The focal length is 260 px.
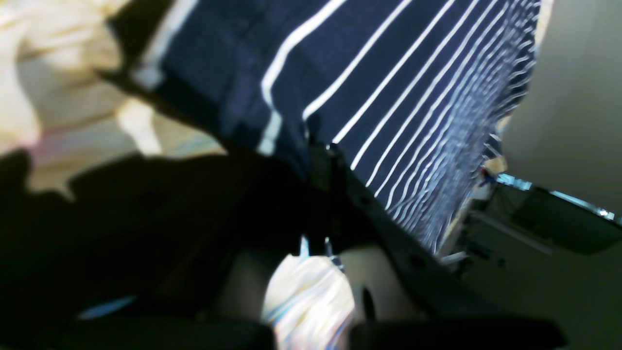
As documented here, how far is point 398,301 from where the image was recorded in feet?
0.20

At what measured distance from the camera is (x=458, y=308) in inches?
2.11

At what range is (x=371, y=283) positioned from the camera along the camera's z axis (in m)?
0.08

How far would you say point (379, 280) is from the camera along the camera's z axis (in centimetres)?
7.1
